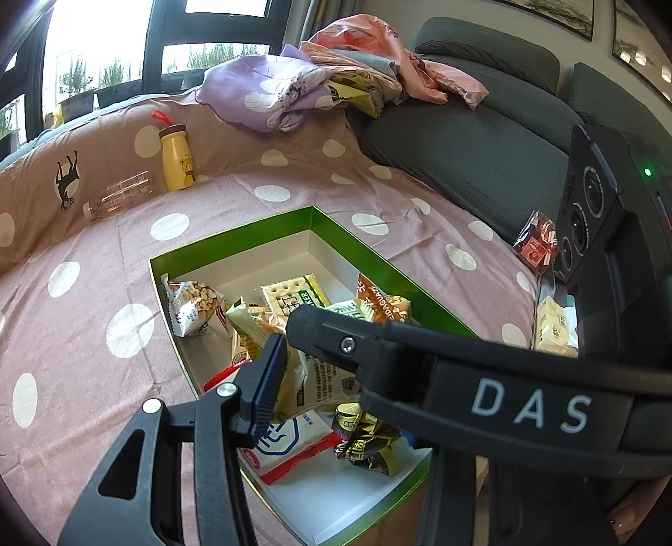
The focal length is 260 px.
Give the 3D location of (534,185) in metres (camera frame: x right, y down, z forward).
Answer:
(0.509, -0.224, 0.502)

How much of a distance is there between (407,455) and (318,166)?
2.048 ft

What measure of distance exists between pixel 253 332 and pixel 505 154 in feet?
2.410

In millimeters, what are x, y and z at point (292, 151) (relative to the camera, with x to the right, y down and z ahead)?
(-115, -319, 630)

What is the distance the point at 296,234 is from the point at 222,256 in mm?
98

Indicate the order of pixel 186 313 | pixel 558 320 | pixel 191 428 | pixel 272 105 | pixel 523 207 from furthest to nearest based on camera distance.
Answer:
pixel 523 207 > pixel 272 105 > pixel 558 320 > pixel 186 313 > pixel 191 428

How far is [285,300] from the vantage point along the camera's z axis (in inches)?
8.95

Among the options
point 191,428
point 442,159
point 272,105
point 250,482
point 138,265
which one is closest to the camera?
point 191,428

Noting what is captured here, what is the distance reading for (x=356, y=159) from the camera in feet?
2.282

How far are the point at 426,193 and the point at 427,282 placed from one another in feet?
1.236

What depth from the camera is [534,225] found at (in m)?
0.467

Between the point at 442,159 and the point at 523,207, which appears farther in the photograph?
the point at 442,159

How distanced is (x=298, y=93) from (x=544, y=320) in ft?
2.181

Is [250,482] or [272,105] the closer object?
[250,482]

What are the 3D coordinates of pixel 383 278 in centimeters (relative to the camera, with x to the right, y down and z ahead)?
(4.7, 0.6, 26.2)

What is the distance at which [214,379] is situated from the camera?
17.5 centimetres

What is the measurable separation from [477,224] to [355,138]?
1.444 ft

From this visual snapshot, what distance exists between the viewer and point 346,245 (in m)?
0.289

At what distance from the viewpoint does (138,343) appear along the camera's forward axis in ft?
0.683

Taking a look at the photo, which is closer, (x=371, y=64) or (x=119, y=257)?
(x=119, y=257)

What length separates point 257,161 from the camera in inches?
22.62

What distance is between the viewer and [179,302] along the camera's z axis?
20.2 centimetres
